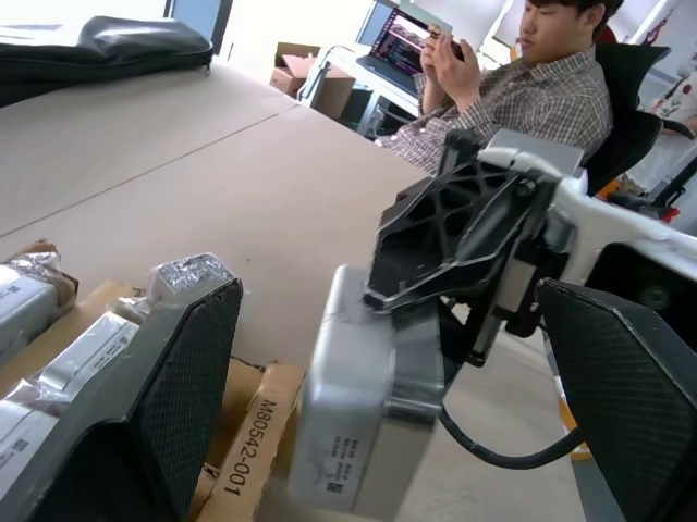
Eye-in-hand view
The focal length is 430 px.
Taking the point at (221, 312) as the reference, the point at (584, 133) is farther away by 761 millimetres.
Along the camera's viewing axis, the person at (513, 75) is 913 millimetres out.
From the viewpoint of this photo, the point at (393, 476) is 105 millimetres away.
